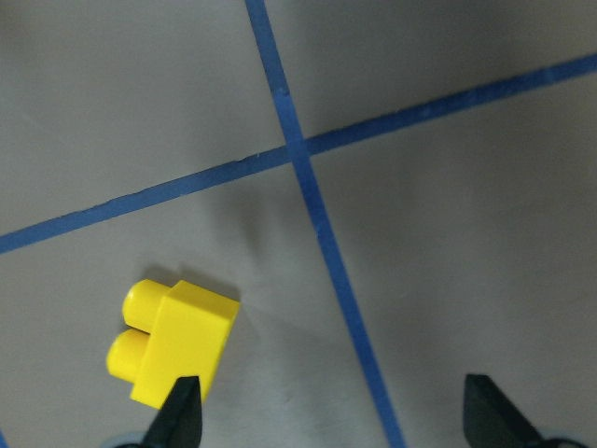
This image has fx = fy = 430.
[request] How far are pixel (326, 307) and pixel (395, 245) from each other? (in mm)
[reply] That's roughly 53 mm.
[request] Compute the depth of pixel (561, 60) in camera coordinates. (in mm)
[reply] About 225 mm.
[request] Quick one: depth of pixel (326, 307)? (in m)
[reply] I'd estimate 0.250 m.
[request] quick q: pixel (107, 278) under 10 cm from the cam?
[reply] Nope
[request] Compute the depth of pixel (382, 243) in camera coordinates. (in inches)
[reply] Roughly 9.6 in from the viewpoint.
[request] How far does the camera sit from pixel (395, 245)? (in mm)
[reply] The depth is 243 mm.
